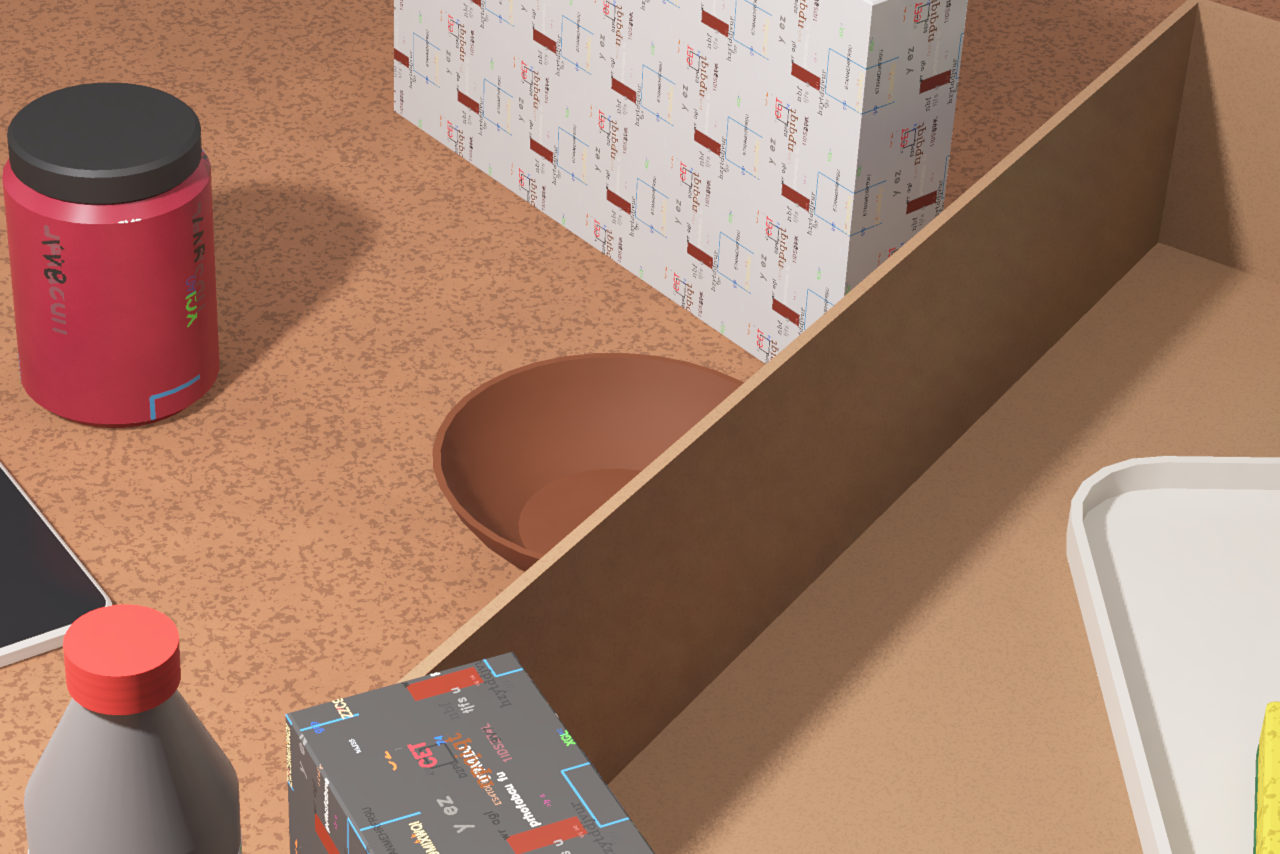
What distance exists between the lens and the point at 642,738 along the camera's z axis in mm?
1012

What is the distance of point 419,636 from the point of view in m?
1.066

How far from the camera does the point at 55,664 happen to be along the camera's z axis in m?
1.044

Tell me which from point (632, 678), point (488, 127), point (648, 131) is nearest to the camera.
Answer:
point (632, 678)

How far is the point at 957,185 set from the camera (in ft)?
4.426

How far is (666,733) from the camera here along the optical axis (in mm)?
1023

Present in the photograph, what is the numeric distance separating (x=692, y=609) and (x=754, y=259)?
0.764 feet

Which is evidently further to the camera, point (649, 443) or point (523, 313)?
point (523, 313)

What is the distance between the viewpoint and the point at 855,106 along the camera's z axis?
1119mm

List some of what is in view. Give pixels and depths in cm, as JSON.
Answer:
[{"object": "jar", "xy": [111, 254], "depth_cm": 111.2}]

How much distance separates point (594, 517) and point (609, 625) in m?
0.047

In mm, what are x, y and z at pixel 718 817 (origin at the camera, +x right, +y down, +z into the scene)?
(26, 130, 989)

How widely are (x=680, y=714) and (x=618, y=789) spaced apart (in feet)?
0.148

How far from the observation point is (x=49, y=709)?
1.024m

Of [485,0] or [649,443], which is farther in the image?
[485,0]

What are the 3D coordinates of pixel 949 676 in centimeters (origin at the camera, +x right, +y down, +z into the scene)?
(11.0, 8.8, 105.5)

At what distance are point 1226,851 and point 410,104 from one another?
0.567 m

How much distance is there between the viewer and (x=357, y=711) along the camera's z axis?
711 mm
